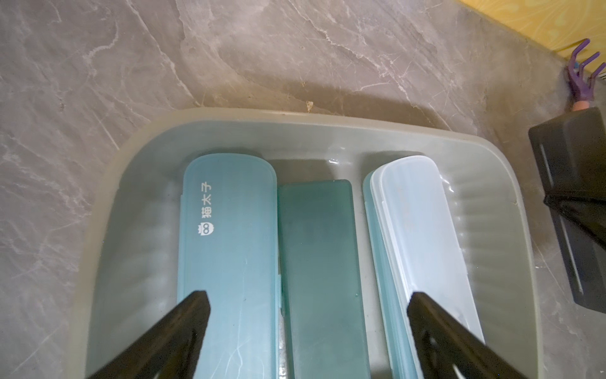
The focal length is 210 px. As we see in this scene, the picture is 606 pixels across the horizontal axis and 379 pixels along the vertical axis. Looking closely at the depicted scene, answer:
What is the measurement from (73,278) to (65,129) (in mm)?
107

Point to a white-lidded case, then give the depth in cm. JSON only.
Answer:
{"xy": [423, 230], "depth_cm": 20.9}

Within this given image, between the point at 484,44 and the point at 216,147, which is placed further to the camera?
the point at 484,44

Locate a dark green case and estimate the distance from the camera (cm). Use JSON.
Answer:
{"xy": [318, 245], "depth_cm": 18.5}

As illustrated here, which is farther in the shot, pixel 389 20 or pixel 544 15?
pixel 544 15

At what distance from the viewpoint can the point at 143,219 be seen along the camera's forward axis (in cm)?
15.1

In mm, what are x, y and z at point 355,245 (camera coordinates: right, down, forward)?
(48, 53, 195)

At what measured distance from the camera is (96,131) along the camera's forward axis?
171 millimetres

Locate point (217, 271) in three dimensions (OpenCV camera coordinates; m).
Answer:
(-0.066, 0.063, 0.162)

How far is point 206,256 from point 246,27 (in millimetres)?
211

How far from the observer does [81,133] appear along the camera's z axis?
168 millimetres

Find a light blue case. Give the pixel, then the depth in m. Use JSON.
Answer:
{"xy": [229, 245], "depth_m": 0.166}

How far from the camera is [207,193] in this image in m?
0.165

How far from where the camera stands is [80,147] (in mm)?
167

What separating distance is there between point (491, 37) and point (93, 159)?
1.741 ft

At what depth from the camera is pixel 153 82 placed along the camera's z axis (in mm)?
187

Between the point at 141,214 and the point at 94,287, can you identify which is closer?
the point at 94,287

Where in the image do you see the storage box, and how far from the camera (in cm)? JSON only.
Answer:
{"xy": [295, 119], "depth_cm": 15.4}

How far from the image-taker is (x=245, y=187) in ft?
0.574

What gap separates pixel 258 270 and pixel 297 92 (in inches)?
6.65

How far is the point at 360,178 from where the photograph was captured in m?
0.233
